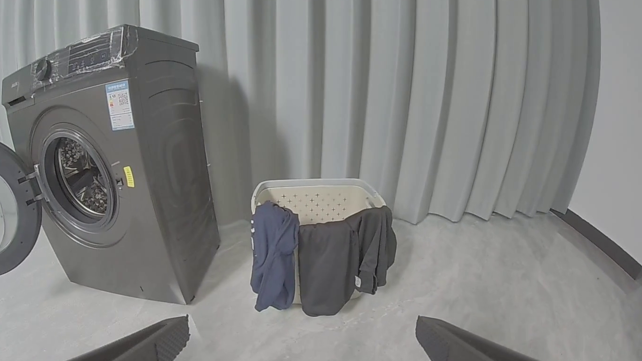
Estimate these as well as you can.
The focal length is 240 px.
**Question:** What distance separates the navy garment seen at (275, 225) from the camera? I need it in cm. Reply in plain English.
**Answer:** The navy garment seen at (275, 225) has a depth from the camera of 59.9 centimetres.

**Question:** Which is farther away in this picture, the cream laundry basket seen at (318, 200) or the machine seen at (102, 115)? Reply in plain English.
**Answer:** Between the cream laundry basket seen at (318, 200) and the machine seen at (102, 115), the more distant from the lens is the cream laundry basket.

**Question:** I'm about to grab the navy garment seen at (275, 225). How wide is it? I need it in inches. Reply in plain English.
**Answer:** Side to side, the width of the navy garment seen at (275, 225) is about 4.0 inches.

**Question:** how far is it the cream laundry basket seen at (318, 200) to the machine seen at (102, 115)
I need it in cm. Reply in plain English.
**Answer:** The distance of the cream laundry basket seen at (318, 200) from the machine seen at (102, 115) is about 71.5 centimetres.

